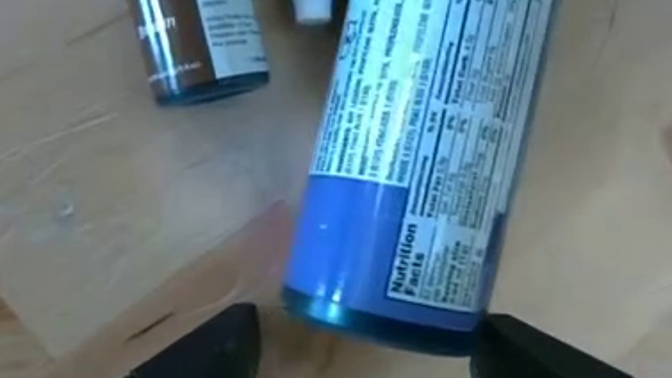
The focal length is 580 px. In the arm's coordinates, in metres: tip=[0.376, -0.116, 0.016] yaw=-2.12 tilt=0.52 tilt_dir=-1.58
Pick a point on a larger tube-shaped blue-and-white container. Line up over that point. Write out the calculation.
Larger tube-shaped blue-and-white container: at (439, 66)
Spot straight below the gripper: (364, 331)
Offset right in the picture ~ 0.001 m
Offset up in the picture ~ 0.045 m
Picture right, in the arm's axes = (cos(yaw), sin(yaw)) = (cos(-2.12), sin(-2.12)) = (-0.522, -0.853)
Picture up, in the arm's axes = (-sin(yaw), cos(yaw)) = (0.853, -0.522)
Move = offset right * picture right + offset up * picture up = 0.001 * (-0.522, -0.853) + 0.045 * (0.853, -0.522) = (0.038, -0.024) m
Goal = tip + move = (0.376, -0.116) + (0.038, -0.024) = (0.414, -0.140) m
Distance to move = sqrt(0.038**2 + (-0.024)**2) = 0.045 m
Lined up before the move (within 0.02 m)? 0.045 >= 0.02, so no
